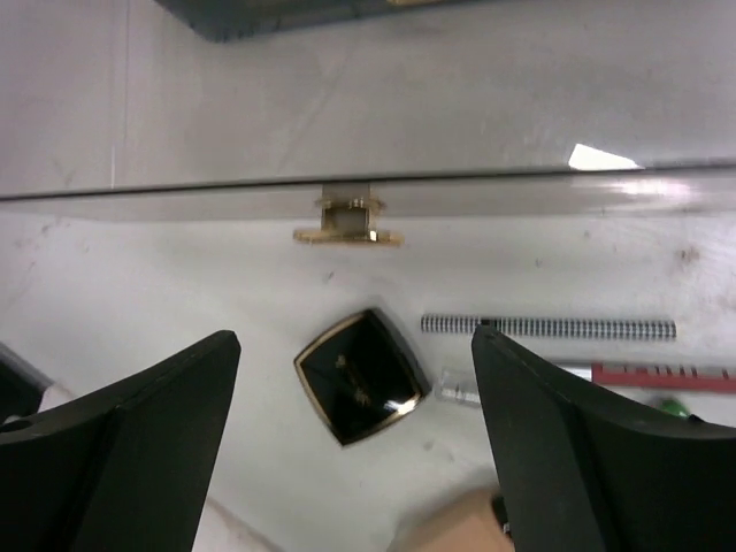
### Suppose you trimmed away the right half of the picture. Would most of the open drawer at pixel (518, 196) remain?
no

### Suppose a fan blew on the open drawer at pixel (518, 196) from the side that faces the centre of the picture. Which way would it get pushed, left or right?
right

